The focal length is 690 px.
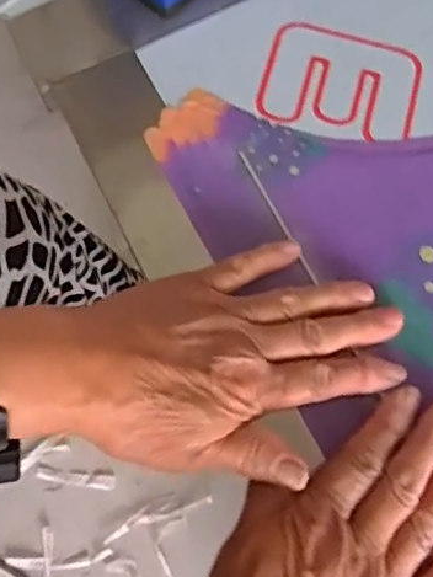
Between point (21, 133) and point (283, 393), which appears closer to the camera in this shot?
point (283, 393)

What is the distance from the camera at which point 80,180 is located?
2.989 feet

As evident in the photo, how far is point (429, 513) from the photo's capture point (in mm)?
330

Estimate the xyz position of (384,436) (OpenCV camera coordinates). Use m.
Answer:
(0.080, 0.069, 0.341)

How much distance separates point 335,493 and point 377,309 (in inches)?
3.67

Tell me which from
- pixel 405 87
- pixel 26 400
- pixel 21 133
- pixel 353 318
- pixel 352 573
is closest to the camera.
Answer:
pixel 26 400

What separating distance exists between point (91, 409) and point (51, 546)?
538 millimetres

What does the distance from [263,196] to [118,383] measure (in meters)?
0.140

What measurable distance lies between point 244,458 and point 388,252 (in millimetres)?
135

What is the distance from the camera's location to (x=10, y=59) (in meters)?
0.894

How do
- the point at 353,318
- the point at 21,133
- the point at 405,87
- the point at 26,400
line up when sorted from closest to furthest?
the point at 26,400
the point at 353,318
the point at 405,87
the point at 21,133

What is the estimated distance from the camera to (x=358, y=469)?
13.11 inches

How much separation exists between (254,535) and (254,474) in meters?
0.025

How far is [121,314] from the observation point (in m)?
0.326

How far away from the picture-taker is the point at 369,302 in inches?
14.32

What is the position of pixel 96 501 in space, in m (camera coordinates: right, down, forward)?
(-0.129, 0.226, 0.791)

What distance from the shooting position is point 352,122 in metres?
0.395

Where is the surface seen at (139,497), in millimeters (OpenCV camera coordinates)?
(-83, 222, 790)

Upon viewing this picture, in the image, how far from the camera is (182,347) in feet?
1.067

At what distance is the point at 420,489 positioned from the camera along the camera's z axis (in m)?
0.332

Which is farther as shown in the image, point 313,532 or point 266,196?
point 266,196

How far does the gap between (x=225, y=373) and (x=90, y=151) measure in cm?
21.2

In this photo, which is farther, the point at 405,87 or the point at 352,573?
the point at 405,87
